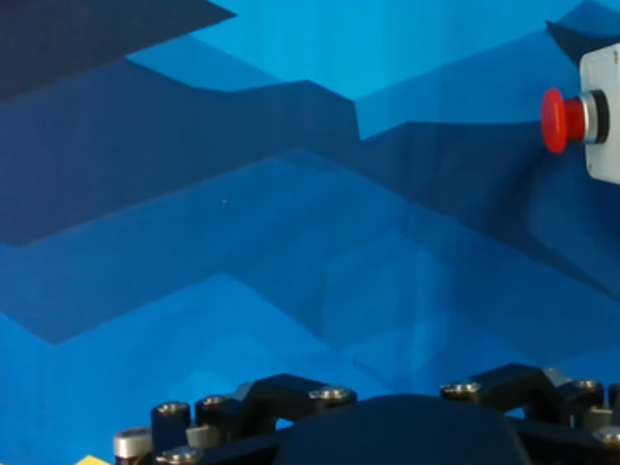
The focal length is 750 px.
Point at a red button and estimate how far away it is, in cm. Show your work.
Location: (560, 111)
Endpoints: (564, 99), (564, 149)
Size in the image = 149 - 99 = 50 px
Actual size: about 2.7 cm
Depth = focal length * actual size / size in the image = 750 * 2.7 / 50 = 40.5 cm
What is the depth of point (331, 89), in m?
0.45
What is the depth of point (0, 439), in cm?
44.7
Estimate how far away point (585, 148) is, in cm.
45.0
